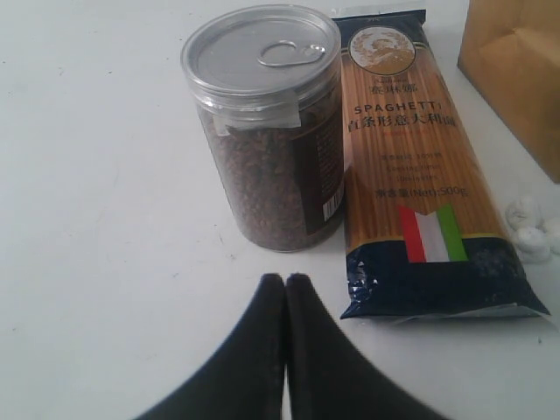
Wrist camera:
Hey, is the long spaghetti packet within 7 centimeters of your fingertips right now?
no
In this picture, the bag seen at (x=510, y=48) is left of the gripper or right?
right
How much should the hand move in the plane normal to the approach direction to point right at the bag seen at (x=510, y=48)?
right by 14.6 centimeters, up by 5.9 centimeters
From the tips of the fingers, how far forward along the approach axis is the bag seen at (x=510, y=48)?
about 19.1 centimeters
